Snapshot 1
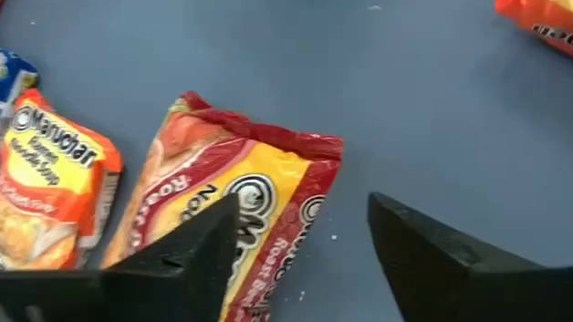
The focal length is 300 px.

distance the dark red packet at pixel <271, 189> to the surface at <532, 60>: 14.0 centimeters
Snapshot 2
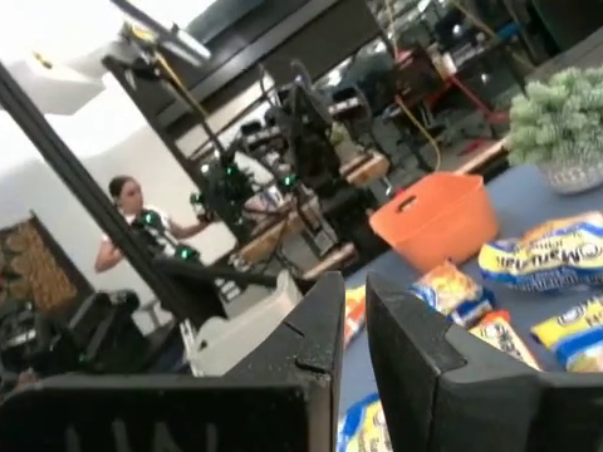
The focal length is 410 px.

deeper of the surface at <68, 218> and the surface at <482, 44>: the surface at <482, 44>
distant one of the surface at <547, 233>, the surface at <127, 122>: the surface at <127, 122>
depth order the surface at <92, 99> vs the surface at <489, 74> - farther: the surface at <489, 74>
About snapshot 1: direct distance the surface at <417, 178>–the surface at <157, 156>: 13.8 centimeters
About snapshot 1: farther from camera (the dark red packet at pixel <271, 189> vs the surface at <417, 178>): the surface at <417, 178>
